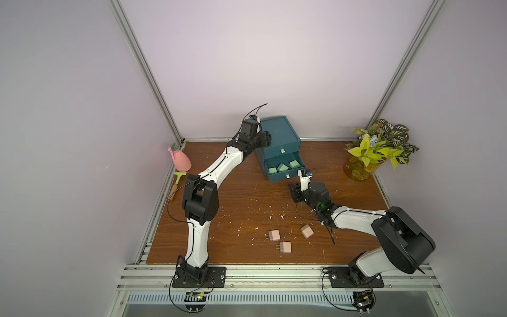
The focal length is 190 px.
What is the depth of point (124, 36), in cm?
78.6
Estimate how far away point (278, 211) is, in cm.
93.1
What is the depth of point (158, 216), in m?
0.942
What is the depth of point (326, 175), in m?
1.055
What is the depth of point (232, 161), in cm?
63.9
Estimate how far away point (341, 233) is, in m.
0.865
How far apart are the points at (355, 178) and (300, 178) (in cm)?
41.8
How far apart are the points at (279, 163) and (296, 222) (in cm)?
28.8
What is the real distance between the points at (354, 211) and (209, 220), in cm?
44.7
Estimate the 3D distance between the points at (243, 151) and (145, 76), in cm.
65.0
